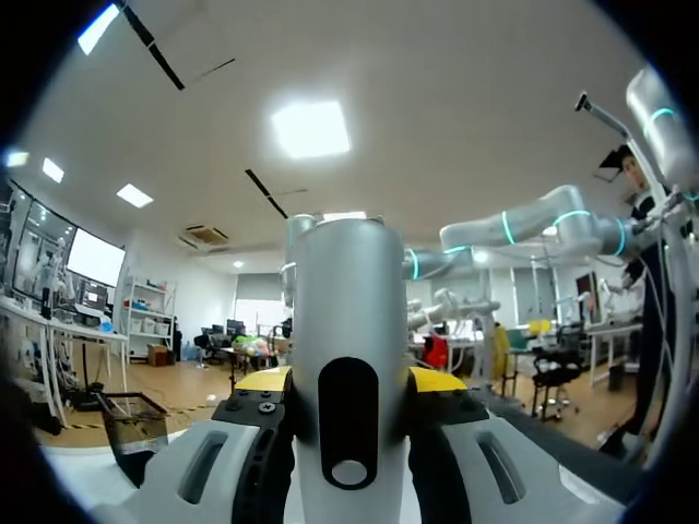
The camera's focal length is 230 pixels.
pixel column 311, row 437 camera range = 7.2 cm
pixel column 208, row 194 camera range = 255.9 cm
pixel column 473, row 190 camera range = 256.1 cm
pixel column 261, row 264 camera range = 513.9 cm
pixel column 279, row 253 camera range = 457.1 cm
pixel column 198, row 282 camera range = 456.6 cm
